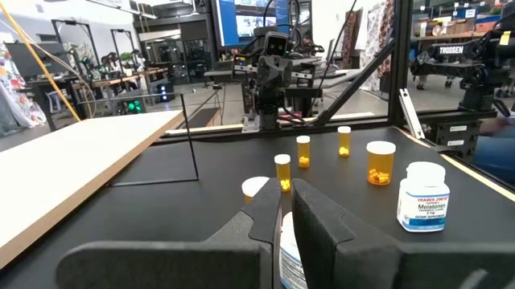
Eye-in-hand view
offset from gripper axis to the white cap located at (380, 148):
19 centimetres right, then 10 centimetres down.
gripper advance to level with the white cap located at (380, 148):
32 centimetres.
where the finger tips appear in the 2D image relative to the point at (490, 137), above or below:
Below.
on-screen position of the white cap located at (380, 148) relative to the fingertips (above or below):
Above.
